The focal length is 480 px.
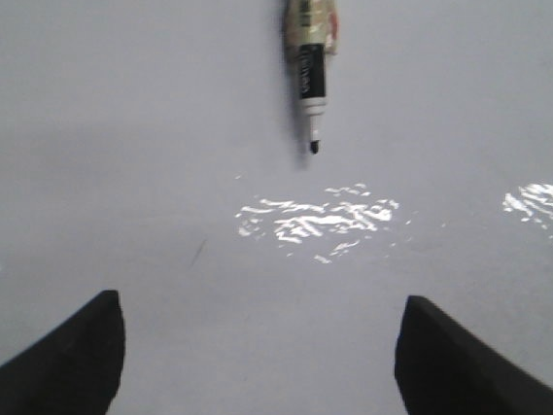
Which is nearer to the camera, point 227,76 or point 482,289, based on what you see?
point 227,76

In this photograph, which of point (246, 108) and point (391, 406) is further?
point (391, 406)

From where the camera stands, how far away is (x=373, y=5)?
0.273 m

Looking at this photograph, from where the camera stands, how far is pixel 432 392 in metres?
0.098

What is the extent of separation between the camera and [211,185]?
0.869ft

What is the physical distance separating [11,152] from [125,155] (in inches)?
2.28

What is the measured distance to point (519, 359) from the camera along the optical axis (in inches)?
11.78

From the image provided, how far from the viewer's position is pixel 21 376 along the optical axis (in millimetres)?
76

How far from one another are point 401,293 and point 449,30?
6.14 inches

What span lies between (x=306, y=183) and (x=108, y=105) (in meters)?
0.117

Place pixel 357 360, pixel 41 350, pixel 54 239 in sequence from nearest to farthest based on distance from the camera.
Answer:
pixel 41 350
pixel 54 239
pixel 357 360

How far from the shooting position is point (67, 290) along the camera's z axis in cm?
25.6

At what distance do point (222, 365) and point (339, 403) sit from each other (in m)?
0.072

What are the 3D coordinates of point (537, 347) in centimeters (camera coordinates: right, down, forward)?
(15.9, 8.5, 30.2)

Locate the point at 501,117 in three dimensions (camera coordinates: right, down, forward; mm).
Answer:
(133, -54, 288)

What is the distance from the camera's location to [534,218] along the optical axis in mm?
295

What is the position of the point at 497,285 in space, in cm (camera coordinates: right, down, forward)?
(13.2, 4.6, 29.4)

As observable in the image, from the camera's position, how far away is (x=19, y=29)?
0.246 m

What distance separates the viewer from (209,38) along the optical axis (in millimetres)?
261

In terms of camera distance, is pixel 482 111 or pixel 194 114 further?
pixel 482 111

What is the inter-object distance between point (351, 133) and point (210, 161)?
0.270ft

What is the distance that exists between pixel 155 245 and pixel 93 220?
35 mm

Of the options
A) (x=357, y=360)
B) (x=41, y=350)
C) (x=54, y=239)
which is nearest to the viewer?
(x=41, y=350)
